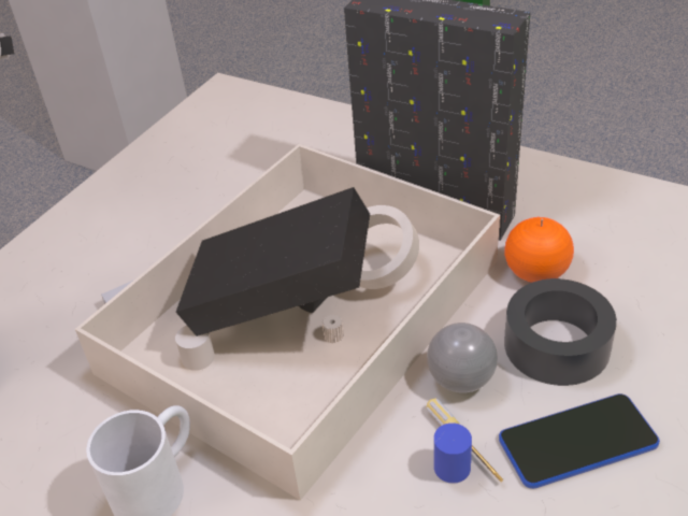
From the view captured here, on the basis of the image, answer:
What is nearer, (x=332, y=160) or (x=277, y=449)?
(x=277, y=449)

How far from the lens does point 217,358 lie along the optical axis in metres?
0.980

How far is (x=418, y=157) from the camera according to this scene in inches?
42.24

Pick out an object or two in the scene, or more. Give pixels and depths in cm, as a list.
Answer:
- gear (332, 328): 97.0 cm
- box (440, 96): 99.9 cm
- mug (132, 449): 85.6 cm

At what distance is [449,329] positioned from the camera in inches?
35.30

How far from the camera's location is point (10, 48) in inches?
43.96

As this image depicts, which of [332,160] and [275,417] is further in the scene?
[332,160]

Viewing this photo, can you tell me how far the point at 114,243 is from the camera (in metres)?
1.151

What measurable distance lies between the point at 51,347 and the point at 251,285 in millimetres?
287

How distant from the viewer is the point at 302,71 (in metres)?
2.833

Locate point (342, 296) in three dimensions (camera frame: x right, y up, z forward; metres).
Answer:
(-0.002, -0.046, 1.040)

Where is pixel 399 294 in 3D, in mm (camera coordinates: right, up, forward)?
(66, -43, 1036)

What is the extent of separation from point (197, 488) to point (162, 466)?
0.075 meters

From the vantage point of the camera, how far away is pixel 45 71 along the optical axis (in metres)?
2.316

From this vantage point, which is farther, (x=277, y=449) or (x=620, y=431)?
(x=620, y=431)

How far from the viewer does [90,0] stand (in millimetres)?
2063

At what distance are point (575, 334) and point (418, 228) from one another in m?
0.248

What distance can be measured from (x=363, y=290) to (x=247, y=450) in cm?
27.7
